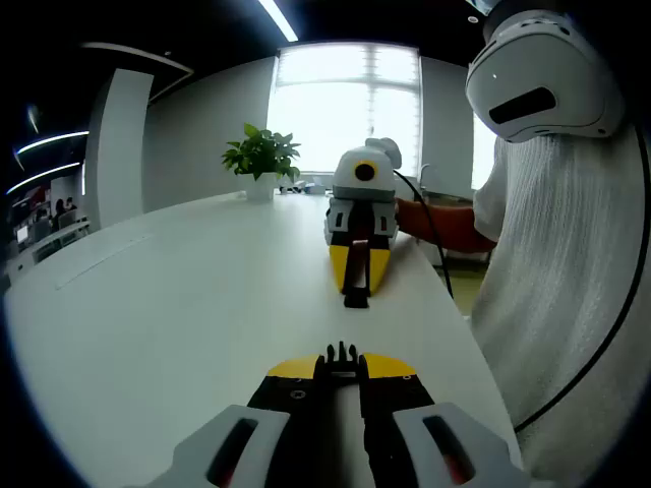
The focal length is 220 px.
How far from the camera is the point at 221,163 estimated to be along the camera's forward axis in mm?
2290

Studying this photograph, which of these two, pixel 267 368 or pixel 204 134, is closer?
pixel 267 368

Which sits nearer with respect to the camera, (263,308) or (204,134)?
(263,308)

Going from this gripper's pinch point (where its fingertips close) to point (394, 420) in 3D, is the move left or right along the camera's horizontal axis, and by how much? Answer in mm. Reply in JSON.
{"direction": "right", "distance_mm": 21}

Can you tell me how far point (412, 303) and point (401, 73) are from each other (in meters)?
2.708

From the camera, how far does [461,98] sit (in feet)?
5.377

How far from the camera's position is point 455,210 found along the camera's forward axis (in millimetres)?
353

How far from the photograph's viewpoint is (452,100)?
1.672 meters

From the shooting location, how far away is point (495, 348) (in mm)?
162

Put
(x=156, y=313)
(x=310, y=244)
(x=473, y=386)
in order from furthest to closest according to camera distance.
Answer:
1. (x=310, y=244)
2. (x=156, y=313)
3. (x=473, y=386)

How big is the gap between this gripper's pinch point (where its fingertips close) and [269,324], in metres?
0.056

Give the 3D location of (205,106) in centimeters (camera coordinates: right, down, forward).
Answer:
(-176.2, -201.3, 204.2)

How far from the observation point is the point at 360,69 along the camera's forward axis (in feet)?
5.877

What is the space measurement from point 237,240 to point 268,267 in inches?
5.43

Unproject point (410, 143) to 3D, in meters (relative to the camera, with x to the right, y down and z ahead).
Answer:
(0.823, -1.171, 2.001)

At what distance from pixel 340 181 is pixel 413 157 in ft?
7.212

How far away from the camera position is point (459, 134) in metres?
1.789

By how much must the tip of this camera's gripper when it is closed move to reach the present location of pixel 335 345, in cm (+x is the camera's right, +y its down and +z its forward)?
(0.3, 1.4, 1.6)

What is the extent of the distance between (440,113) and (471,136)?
430 millimetres

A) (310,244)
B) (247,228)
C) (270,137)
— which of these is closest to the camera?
(310,244)

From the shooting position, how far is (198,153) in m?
2.261

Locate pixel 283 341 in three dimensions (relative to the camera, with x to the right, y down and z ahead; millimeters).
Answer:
(-36, 62, 139)

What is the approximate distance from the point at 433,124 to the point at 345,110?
97.7 cm

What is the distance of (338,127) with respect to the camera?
6.780ft

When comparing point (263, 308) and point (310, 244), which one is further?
point (310, 244)

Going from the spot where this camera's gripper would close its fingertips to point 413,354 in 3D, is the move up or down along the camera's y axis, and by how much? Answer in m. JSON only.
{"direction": "down", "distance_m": 0.021}

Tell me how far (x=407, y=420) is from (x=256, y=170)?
35.49 inches
